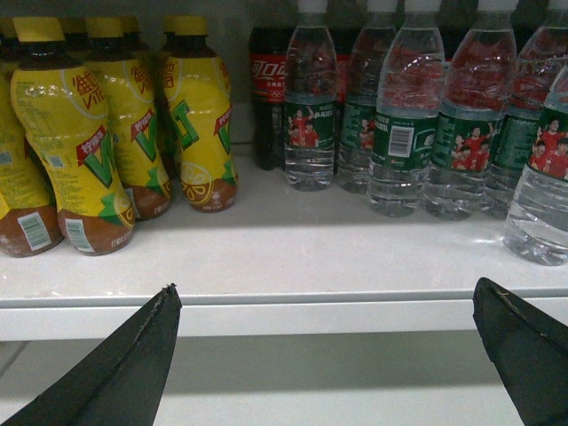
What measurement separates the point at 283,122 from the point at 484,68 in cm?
24.2

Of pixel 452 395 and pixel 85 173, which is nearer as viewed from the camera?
pixel 85 173

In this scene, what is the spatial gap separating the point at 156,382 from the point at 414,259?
0.307 metres

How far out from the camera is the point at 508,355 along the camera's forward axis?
0.086 metres

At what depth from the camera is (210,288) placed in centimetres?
31.4

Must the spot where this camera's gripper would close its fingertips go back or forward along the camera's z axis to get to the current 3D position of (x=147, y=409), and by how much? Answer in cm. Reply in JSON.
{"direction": "back", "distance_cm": 1.9}

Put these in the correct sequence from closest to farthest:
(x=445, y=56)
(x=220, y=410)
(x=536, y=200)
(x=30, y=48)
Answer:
1. (x=30, y=48)
2. (x=536, y=200)
3. (x=445, y=56)
4. (x=220, y=410)

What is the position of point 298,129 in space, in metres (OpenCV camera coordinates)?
(0.008, -0.116, 0.431)

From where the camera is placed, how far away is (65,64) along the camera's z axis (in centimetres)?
27.6

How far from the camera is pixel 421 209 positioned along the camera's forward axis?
43.2 cm

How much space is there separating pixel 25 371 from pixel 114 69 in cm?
43.0

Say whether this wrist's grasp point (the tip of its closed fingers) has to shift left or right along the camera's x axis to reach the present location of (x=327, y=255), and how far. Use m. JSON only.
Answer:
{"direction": "right", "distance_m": 0.027}

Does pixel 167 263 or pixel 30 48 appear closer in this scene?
pixel 30 48

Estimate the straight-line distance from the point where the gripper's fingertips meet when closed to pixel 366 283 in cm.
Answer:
23.1

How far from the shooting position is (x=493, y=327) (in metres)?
0.090

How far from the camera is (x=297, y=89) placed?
16.19 inches

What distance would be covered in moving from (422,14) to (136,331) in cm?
37.0

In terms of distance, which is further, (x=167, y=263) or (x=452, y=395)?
(x=452, y=395)

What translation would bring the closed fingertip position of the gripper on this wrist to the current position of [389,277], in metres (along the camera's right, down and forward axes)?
(0.081, 0.026, 0.228)

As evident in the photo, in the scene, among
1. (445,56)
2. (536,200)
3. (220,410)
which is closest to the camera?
(536,200)

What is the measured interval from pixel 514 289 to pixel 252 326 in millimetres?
233

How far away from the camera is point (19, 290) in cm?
30.8

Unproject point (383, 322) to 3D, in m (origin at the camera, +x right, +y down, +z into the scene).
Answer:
(0.081, 0.086, 0.312)

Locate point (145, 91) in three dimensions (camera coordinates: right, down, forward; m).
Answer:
(-0.145, -0.132, 0.350)

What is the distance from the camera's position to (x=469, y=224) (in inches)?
15.86

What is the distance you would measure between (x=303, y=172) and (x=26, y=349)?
1.588ft

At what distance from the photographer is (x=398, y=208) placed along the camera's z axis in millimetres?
412
